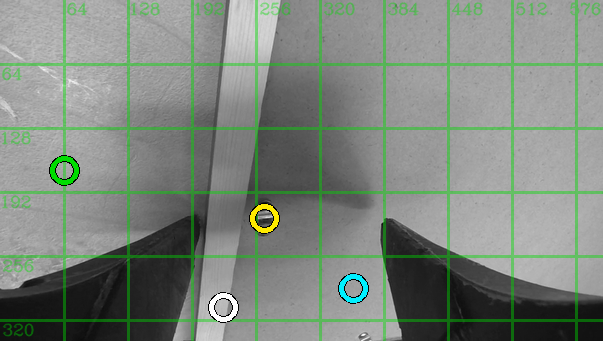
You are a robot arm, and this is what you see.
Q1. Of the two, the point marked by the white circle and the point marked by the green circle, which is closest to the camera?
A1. The point marked by the green circle

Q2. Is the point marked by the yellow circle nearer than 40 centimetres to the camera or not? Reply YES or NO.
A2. YES

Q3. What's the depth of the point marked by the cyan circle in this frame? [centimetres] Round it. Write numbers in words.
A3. Twenty-one centimetres

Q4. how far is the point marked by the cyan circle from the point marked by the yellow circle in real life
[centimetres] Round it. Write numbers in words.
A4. Ten centimetres

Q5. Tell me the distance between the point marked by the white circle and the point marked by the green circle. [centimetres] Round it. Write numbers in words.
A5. Eleven centimetres

